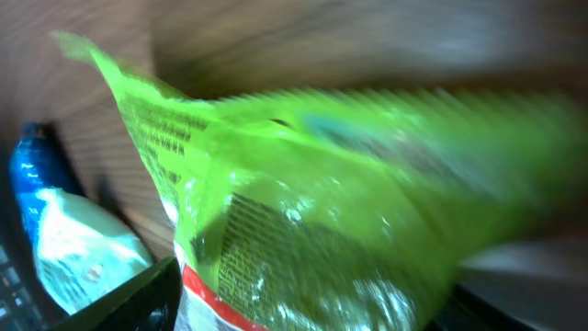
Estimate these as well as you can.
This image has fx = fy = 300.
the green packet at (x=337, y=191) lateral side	Right
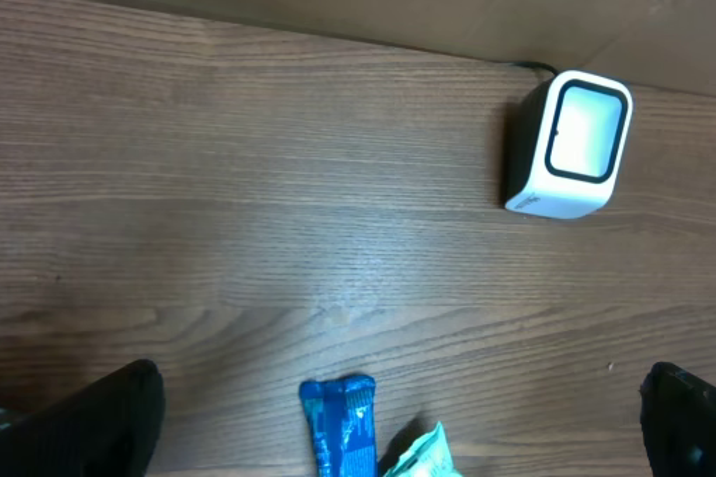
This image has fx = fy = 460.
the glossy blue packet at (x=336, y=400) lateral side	Left
